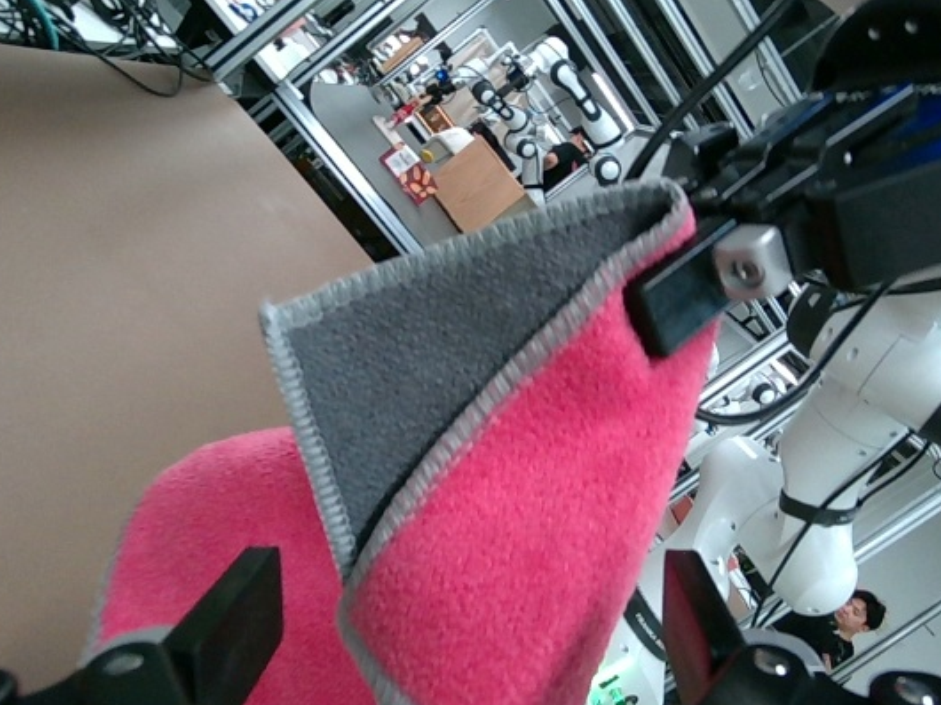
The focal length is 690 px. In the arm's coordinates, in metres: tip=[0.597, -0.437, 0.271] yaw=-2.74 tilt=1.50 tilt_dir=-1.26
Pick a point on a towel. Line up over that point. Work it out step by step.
Towel: pixel (515, 457)
Going straight down, the gripper lands at: (475, 566)
Error right in the picture: about -0.020 m, after correcting for the viewing angle (in raw pixels, the point is right of the landing spot)
Error up in the picture: about -0.011 m, after correcting for the viewing angle (in raw pixels, the point is above the landing spot)
Picture right, in the arm's axes = (cos(yaw), sin(yaw)) = (cos(-2.74), sin(-2.74)) = (-0.920, -0.391)
Picture up, in the arm's axes = (-sin(yaw), cos(yaw)) = (0.391, -0.920)
Move = error right * picture right + error up * picture up = -0.020 * (-0.920, -0.391) + (-0.011) * (0.391, -0.920) = (0.014, 0.018) m
Target = tip + move = (0.597, -0.437) + (0.014, 0.018) = (0.611, -0.419) m
Length of the move = sqrt(0.014^2 + 0.018^2) = 0.023 m
Lined up to begin with (within 0.02 m)? 0.023 >= 0.02, so no
